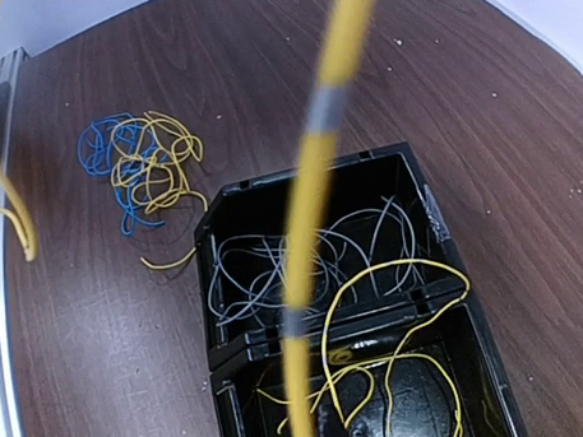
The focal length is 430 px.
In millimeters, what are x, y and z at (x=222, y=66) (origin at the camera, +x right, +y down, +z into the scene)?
(-87, -188, 513)

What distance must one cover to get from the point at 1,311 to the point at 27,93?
0.371 m

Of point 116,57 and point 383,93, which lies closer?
point 383,93

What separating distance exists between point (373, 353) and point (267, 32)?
43.5 cm

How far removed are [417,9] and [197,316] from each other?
47.6 centimetres

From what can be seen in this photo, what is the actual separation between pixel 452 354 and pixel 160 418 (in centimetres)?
22.4

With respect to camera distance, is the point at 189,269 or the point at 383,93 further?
the point at 383,93

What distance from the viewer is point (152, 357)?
0.331 metres

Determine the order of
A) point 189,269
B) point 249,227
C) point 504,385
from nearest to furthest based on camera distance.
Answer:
point 504,385 < point 249,227 < point 189,269

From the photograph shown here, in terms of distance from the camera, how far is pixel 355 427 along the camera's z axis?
278mm

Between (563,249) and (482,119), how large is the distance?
0.160 metres

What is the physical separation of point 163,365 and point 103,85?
39.8 cm

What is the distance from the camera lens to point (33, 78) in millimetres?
594

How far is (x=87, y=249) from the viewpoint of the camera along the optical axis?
39.8cm

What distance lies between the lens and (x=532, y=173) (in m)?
0.365

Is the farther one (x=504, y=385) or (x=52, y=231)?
(x=52, y=231)

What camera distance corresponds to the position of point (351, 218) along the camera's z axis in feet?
1.136

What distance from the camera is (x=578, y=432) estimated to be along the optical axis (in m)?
0.244

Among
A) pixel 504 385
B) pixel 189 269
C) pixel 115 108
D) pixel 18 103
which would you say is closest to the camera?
pixel 504 385

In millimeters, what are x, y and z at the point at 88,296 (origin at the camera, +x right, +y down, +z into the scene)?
(-189, 74, 370)

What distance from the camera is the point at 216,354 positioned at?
0.280m

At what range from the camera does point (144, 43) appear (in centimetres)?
57.7

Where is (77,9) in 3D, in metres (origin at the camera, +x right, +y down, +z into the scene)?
(-0.398, -0.377, 0.663)
